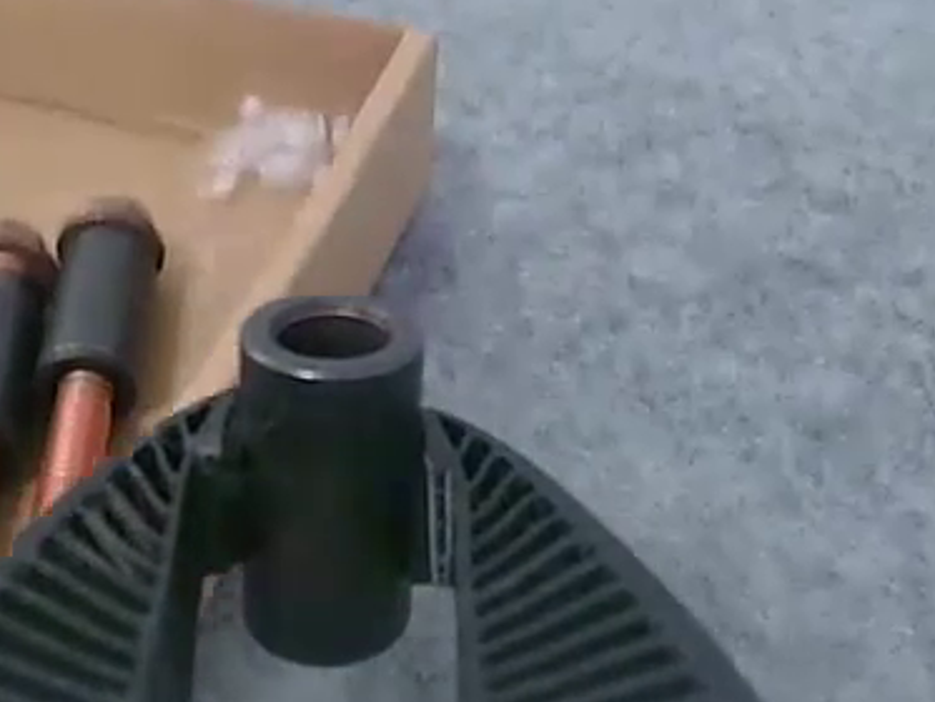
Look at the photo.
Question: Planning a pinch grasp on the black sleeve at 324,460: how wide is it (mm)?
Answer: 18 millimeters

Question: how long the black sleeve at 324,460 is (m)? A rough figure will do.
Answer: 0.04 meters

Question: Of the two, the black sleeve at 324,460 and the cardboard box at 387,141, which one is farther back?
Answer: the cardboard box

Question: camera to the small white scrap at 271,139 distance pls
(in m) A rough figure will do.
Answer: 0.25 meters

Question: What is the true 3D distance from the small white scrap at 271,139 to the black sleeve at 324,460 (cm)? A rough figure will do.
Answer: 15 centimeters

